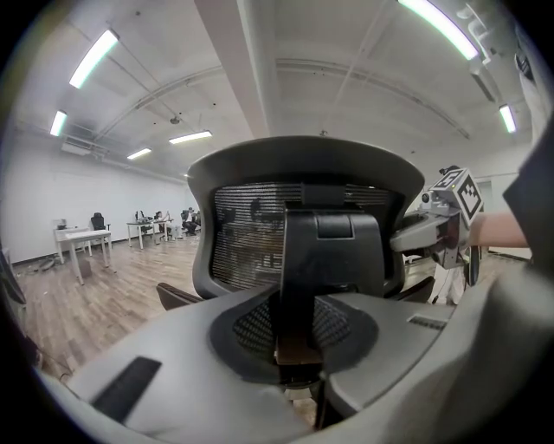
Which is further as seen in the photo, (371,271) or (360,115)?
(360,115)

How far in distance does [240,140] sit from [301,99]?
97.76 inches

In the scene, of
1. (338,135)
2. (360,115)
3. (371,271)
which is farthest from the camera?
(338,135)

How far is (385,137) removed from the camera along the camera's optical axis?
2.869 metres

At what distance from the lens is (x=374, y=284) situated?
8.1 centimetres

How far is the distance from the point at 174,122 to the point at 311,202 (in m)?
3.050

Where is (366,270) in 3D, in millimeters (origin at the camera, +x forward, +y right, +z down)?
(83, 63, 38)

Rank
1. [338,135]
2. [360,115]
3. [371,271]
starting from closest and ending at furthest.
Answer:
[371,271], [360,115], [338,135]

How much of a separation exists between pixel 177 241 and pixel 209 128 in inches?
144.01

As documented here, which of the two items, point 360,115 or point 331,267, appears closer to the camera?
point 331,267

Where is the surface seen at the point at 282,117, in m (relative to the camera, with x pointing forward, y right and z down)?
(2.669, 0.018, -2.438)

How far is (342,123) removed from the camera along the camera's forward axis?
8.951ft

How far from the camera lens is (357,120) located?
248.5cm

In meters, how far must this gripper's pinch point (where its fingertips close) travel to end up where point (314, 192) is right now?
0.078

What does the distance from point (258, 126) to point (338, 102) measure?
2.044 m

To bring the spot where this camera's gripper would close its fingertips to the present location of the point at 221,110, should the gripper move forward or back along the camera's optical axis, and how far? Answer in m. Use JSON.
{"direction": "forward", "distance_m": 2.259}

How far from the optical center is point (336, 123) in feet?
9.041

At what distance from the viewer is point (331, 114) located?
97.13 inches

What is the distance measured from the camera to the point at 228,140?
12.373 feet

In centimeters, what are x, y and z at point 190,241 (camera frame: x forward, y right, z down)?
(371.5, -299.0, 72.8)

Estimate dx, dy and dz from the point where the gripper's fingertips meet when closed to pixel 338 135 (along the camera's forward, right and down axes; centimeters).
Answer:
(315.7, 165.8, -249.7)

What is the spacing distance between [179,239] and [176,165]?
338.5cm

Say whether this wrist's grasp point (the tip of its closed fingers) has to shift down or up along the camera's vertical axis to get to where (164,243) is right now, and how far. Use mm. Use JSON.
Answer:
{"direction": "down", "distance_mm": 713}

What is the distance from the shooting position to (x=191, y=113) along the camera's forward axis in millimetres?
2222

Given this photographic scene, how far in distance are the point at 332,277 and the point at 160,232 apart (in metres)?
5.819

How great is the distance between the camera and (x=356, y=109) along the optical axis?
2.148 m

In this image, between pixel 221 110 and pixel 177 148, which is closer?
pixel 221 110
